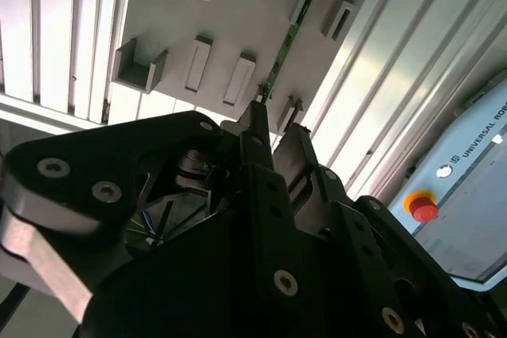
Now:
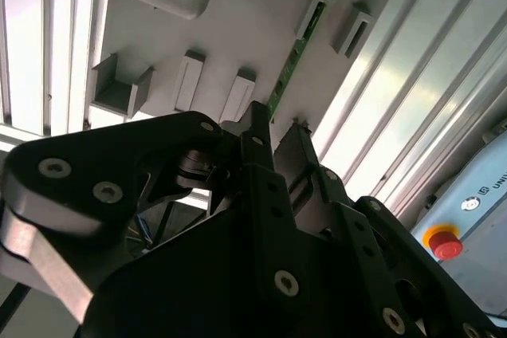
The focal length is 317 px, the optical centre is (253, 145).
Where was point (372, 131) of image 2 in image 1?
[358, 109]
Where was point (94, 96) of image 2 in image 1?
[117, 75]
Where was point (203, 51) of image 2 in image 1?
[211, 36]
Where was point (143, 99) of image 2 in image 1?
[158, 79]
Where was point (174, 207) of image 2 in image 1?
[175, 201]
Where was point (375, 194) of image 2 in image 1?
[363, 167]
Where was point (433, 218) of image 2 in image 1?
[412, 185]
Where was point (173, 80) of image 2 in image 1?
[184, 62]
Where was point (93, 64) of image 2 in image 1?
[115, 48]
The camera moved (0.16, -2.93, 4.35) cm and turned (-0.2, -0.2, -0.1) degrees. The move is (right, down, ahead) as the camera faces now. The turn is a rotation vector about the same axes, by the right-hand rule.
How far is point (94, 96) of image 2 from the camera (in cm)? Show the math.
Same point in image 1: (117, 75)
Lens distortion: small
Without the rotation = (117, 75) rotated by (0.2, 0.2, 0.1) degrees = (118, 74)
Parallax in x = 118 − 94 = 24 px
Pixels from centre = 118 − 253 = -135 px
Depth = (focal length × move right − pixels from centre × move ahead) / parallax = (317 × 0.16 − (-135) × 4.35) / 24 = (50.72 − (-587.25)) / 24 = 637.97 / 24 = 26.6 cm
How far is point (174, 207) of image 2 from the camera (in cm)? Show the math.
Same point in image 1: (175, 201)
Lens distortion: small
Without the rotation = (175, 201) rotated by (0.2, 0.2, 0.1) degrees = (176, 200)
Parallax in y = 200 − 207 = -7 px, too small to triangulate
Depth ≈ 142.3 cm
